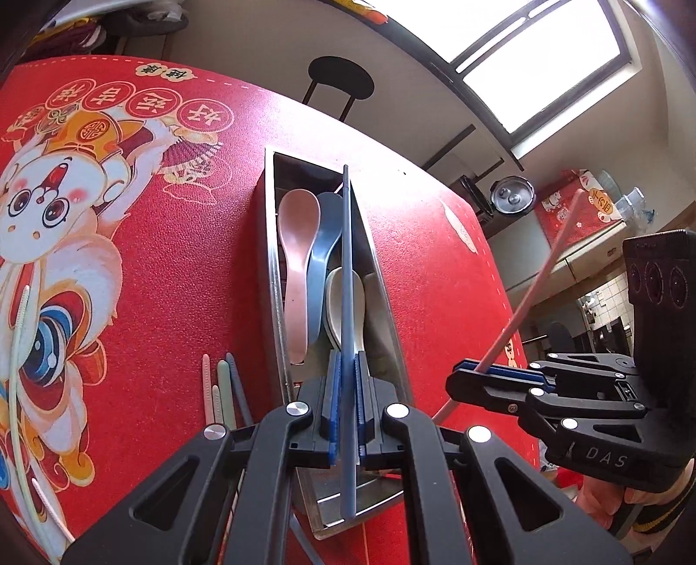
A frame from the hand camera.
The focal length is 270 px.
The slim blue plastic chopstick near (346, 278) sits 6 in from the camera.
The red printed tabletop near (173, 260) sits 6 in from the camera.
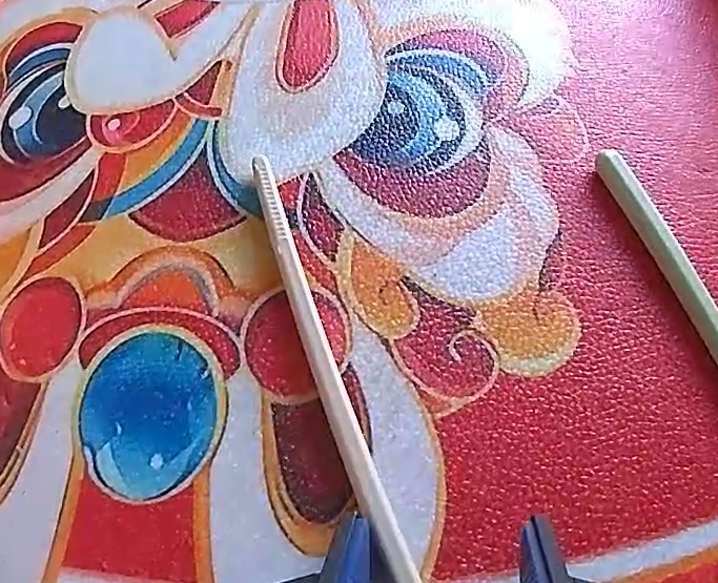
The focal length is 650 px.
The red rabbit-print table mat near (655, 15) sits 9 in from the camera.
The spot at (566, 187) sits 7 in from the camera.
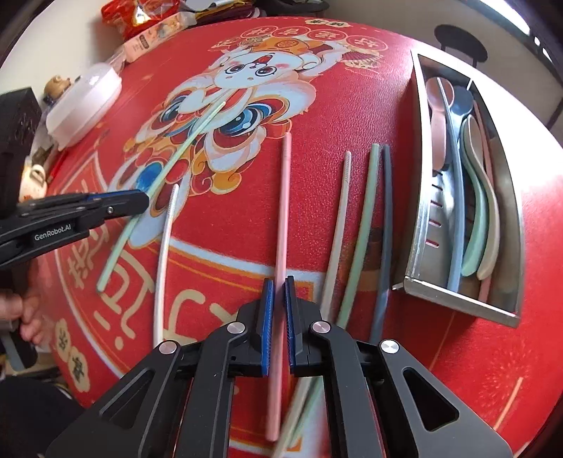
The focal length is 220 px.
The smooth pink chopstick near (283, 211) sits 6 in from the camera.
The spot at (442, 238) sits 5 in from the camera.
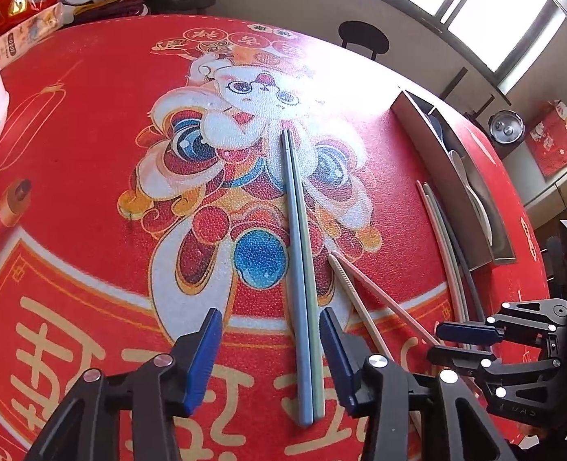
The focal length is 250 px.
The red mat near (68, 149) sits 6 in from the camera.
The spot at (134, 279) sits 5 in from the camera.
